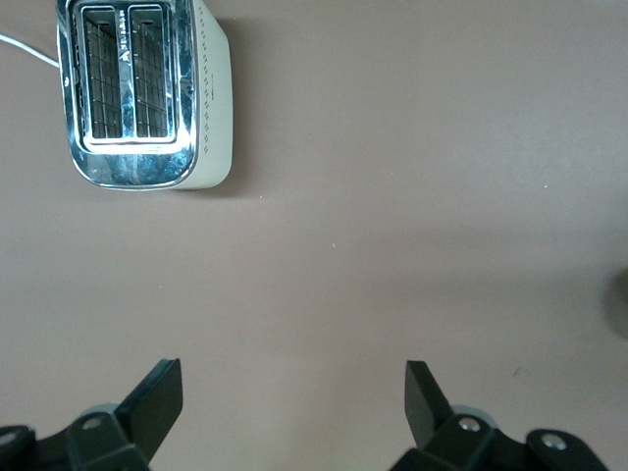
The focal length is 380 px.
The hand-frame displacement from the fingertips to the toaster is 193 millimeters to the left, 241 millimeters up and 302 millimeters forward.
